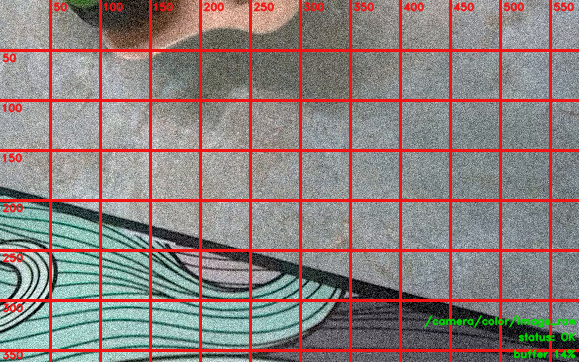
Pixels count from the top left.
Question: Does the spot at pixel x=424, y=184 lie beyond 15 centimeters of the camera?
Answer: yep

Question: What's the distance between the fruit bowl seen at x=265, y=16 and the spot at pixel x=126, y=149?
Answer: 20 centimeters

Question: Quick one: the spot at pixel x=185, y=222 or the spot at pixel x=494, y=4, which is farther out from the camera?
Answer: the spot at pixel x=185, y=222

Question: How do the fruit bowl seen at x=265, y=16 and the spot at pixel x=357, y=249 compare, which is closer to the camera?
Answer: the fruit bowl seen at x=265, y=16

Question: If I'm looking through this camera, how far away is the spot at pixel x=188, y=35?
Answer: 25 centimeters

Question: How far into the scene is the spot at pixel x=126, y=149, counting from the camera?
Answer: 38 centimeters

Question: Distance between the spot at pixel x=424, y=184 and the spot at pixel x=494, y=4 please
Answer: 11 centimeters

